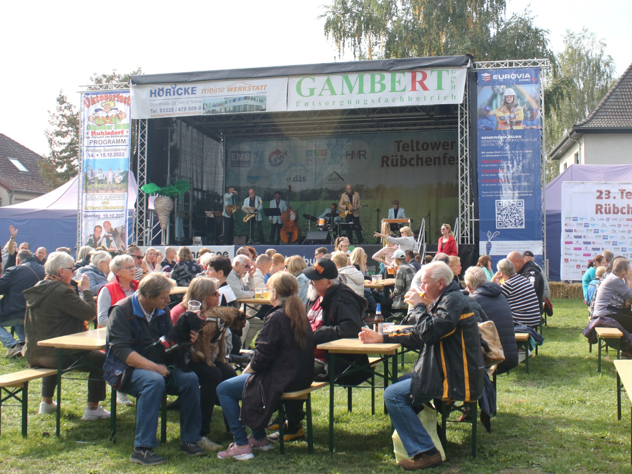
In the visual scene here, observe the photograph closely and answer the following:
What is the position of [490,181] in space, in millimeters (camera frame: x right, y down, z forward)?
(3328, -1055, 11438)

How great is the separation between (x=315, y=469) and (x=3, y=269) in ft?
33.7

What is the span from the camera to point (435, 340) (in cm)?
331

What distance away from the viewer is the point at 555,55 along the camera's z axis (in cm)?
2003

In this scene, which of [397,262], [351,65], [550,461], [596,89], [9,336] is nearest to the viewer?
[550,461]

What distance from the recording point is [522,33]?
19.3 m

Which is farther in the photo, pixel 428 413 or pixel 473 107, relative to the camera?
pixel 473 107

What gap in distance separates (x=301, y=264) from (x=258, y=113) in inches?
428

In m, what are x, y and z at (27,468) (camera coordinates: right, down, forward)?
(-1.75, 1.40, 3.58)

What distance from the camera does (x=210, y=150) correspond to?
17690mm

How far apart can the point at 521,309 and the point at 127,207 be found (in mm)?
9386

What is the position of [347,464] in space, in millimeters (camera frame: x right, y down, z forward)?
(190, 1381, 3624)

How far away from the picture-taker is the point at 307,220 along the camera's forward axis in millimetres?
18092

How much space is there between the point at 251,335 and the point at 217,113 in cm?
700

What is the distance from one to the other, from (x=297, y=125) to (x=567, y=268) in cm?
876

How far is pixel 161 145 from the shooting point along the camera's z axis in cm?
1412

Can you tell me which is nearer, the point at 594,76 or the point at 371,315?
the point at 371,315

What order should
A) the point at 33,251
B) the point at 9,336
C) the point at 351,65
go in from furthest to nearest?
the point at 33,251
the point at 351,65
the point at 9,336

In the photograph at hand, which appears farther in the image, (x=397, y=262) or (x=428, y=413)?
(x=397, y=262)

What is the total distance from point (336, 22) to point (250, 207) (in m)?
7.87

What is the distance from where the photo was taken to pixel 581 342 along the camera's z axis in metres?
7.63

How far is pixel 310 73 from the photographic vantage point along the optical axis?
1163cm

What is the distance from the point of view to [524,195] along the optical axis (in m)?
11.3
